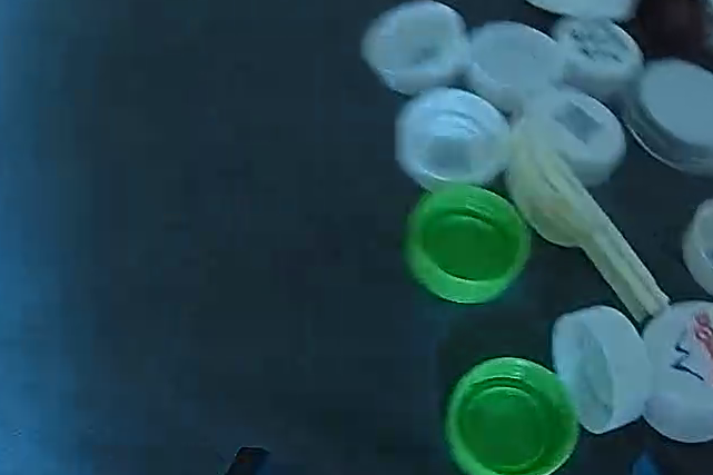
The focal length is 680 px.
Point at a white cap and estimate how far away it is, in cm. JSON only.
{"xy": [414, 47], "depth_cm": 18.0}
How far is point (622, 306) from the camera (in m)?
0.165
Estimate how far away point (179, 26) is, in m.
0.183
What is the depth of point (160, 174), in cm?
16.5
